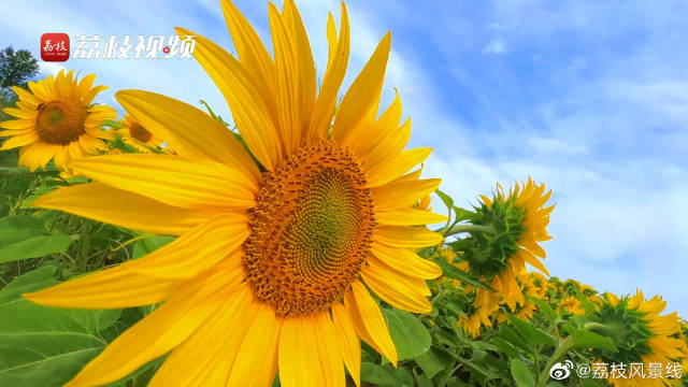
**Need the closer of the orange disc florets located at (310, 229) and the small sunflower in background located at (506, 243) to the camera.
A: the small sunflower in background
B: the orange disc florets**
B

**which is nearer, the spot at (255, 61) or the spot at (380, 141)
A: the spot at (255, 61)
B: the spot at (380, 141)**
A

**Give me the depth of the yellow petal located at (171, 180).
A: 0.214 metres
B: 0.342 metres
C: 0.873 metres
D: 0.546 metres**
B

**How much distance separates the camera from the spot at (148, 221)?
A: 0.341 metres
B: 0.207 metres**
A

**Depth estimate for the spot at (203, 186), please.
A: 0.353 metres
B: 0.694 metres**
A

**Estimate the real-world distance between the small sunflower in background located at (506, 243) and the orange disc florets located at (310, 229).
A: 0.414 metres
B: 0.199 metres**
A

